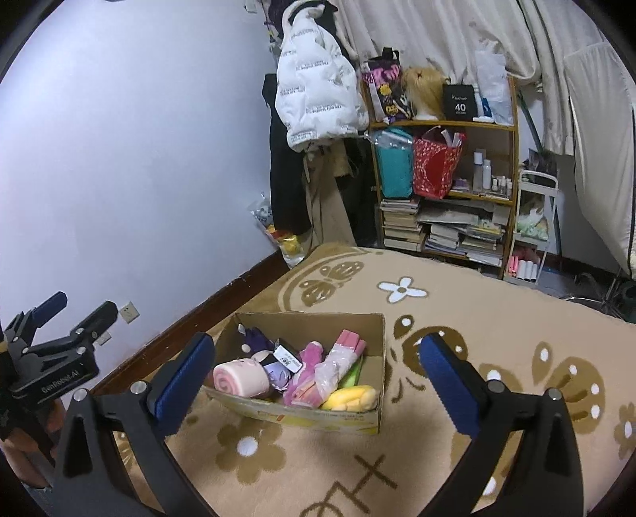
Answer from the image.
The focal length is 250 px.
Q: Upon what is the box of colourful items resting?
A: On the beige floral-patterned cover.
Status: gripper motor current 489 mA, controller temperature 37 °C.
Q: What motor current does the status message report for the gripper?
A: The reported gripper motor current is 489 mA.
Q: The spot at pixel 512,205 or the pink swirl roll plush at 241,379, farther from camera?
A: the spot at pixel 512,205
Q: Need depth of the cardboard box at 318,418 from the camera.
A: approximately 244 mm
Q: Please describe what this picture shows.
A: The picture shows a room in which black and blue gripper parts frame a box of colourful soft items on a beige floral-patterned cover, with hanging clothes and a cluttered shelf in the background.
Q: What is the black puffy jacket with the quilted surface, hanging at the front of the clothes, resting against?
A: The quilted puffy jacket is white, not black.
